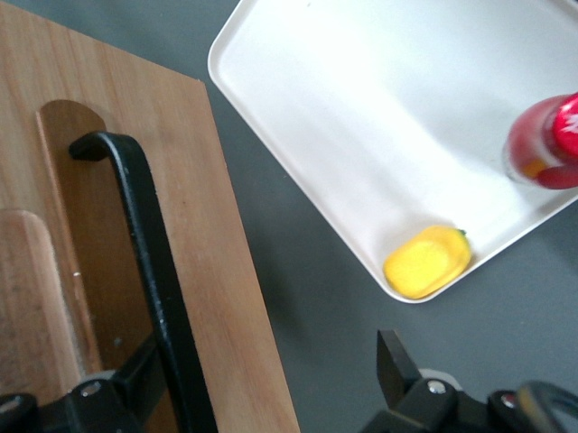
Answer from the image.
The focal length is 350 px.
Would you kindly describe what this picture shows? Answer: A robot gripper is above a grey surface with a white tray holding a yellow object and a red-capped container, next to a wooden panel with a black handle.
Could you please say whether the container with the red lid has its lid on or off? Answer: The red lid is on the container.
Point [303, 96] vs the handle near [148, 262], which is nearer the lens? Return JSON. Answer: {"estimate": "handle near [148, 262]"}
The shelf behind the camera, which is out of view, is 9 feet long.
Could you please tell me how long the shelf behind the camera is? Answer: 9 feet
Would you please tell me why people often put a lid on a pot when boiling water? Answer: A lid keeps the heat in, so the water boils sooner.
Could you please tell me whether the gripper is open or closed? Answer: It is open.
